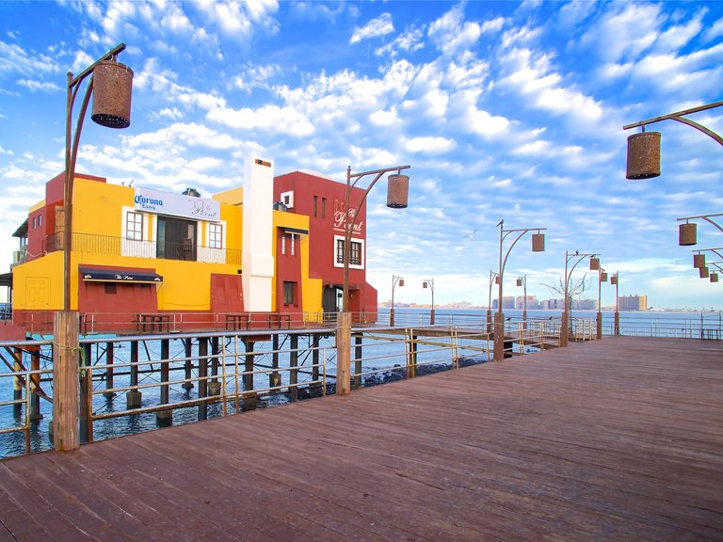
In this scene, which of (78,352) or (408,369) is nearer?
(78,352)

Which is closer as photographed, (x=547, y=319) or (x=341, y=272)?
(x=547, y=319)

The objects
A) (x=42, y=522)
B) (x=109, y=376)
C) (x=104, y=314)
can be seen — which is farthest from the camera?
(x=104, y=314)

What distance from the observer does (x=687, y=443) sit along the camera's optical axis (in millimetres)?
5826

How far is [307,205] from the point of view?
103 feet

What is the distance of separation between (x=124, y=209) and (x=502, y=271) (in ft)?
58.2

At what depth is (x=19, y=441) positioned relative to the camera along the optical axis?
15.2 metres

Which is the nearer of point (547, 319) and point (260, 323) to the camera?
point (547, 319)

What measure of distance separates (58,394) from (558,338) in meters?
24.2

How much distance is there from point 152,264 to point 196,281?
2594mm

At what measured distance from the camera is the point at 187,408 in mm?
20552

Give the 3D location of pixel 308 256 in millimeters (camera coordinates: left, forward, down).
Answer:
(3480, 30541, -919)

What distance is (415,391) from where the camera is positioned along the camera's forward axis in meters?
8.59

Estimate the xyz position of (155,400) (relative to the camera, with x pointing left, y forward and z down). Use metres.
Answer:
(9.54, 21.38, 6.00)

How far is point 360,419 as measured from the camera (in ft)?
20.7

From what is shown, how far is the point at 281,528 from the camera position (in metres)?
3.09

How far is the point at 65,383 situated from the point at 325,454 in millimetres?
2698

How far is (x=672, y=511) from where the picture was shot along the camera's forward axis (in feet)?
12.3

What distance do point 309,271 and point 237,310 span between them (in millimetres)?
6681

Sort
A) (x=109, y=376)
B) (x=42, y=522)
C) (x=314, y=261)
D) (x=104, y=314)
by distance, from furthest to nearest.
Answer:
(x=314, y=261)
(x=104, y=314)
(x=109, y=376)
(x=42, y=522)

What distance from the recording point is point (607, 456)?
5109mm

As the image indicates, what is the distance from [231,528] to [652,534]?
2756mm

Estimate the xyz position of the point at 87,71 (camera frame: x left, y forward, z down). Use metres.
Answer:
(3.28, 5.44, -2.38)
